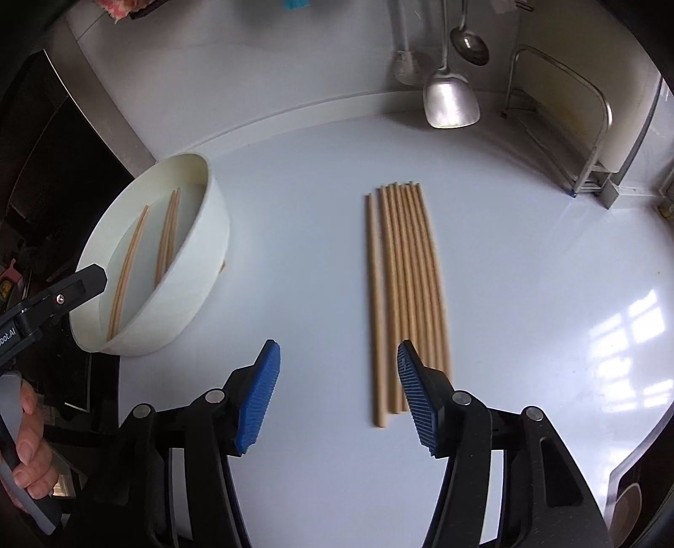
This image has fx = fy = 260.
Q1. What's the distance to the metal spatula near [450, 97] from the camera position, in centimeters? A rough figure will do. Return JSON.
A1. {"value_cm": 27}

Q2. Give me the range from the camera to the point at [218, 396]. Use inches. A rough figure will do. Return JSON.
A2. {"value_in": 3}

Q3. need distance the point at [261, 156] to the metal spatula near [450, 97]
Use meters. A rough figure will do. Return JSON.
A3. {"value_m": 0.30}

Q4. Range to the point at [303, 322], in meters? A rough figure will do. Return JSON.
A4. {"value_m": 0.23}

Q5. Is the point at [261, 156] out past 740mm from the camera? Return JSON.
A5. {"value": false}

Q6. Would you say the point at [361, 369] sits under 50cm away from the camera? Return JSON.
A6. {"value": true}

